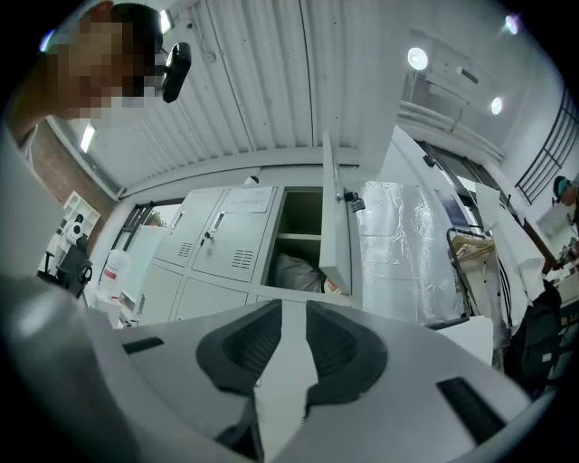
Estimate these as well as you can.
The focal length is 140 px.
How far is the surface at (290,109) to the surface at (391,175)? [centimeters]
124.7cm.

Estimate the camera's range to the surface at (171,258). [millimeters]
488mm.

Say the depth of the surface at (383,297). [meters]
0.360m.

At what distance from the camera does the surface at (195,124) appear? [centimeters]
122.5cm.

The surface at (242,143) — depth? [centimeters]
147.8cm.

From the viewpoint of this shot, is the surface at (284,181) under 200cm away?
Yep.

